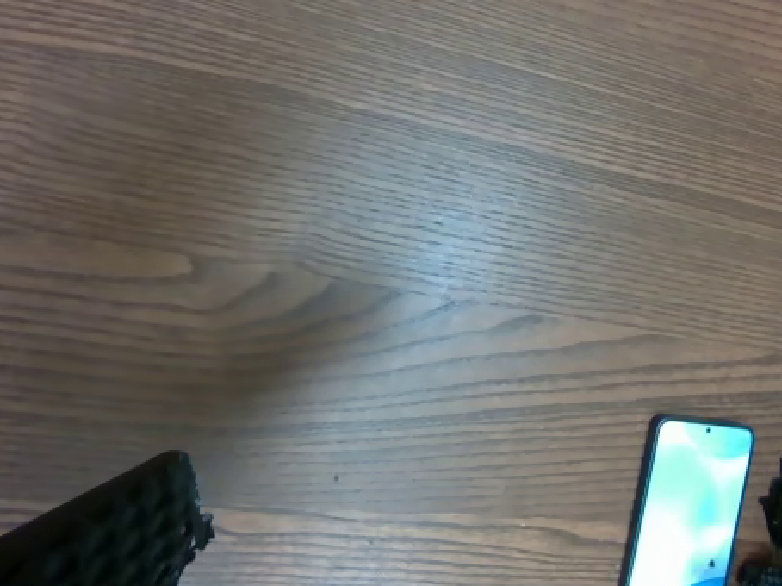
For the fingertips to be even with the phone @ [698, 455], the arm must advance 198 millimetres.
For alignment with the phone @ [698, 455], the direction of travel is right.
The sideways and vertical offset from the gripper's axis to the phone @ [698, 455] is 143 millimetres to the right and 179 millimetres down.
